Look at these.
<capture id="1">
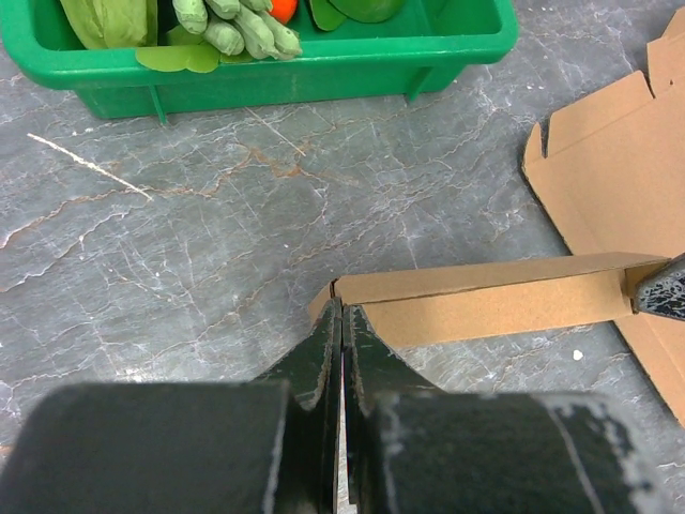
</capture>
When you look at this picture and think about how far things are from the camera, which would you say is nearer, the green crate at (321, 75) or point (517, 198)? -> The green crate at (321, 75) is in front.
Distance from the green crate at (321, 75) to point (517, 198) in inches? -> Approximately 6.1 inches.
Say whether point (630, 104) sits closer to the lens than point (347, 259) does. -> No
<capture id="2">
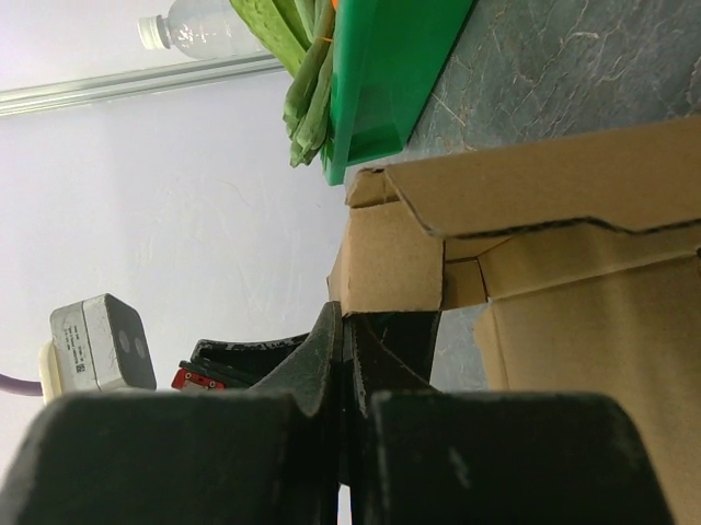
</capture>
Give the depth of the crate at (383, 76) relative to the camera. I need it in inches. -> Roughly 8.1 inches.
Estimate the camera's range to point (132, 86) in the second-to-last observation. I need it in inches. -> About 7.1 inches.
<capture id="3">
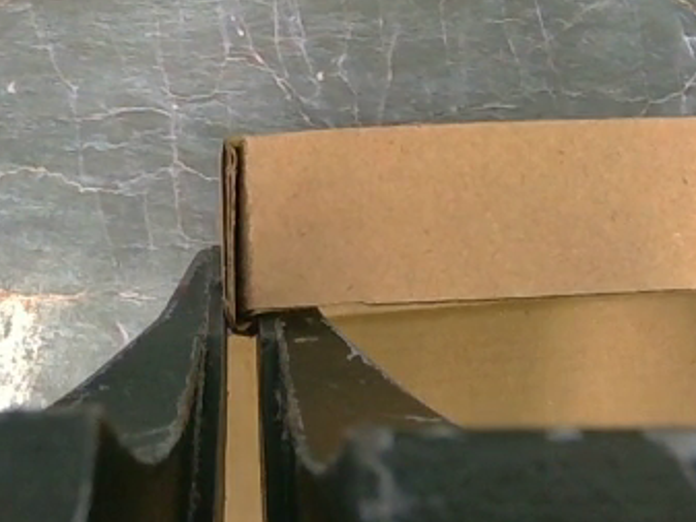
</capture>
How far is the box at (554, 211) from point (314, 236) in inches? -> Somewhere around 1.3 inches.
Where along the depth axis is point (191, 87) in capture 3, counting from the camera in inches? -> Maybe 7.5 inches.
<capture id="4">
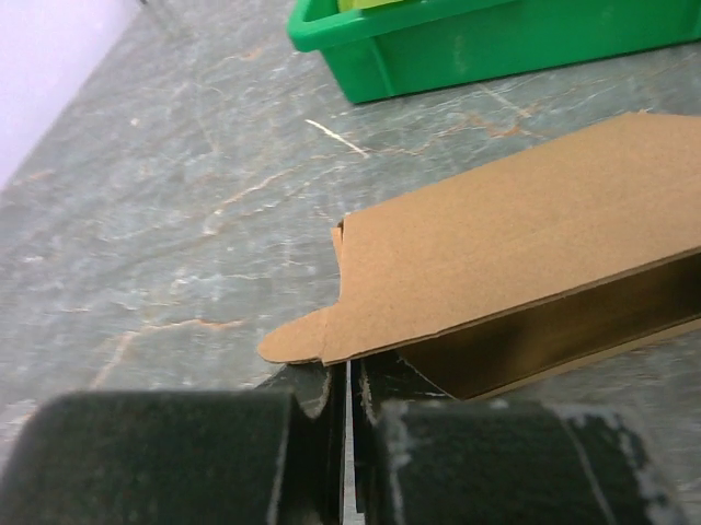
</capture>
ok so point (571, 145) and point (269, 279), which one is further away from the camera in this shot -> Farther: point (269, 279)
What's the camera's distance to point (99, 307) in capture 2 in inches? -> Somewhere near 7.1 inches.
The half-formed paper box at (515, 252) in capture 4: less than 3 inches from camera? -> No
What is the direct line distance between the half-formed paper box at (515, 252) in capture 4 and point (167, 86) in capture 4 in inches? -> Around 16.3 inches.
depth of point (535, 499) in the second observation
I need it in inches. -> 1.2 inches, roughly.
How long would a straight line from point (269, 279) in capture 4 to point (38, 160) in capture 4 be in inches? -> approx 14.2 inches
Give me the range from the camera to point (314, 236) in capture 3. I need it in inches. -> Estimated at 4.2 inches.
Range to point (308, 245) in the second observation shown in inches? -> Around 30.0 inches.
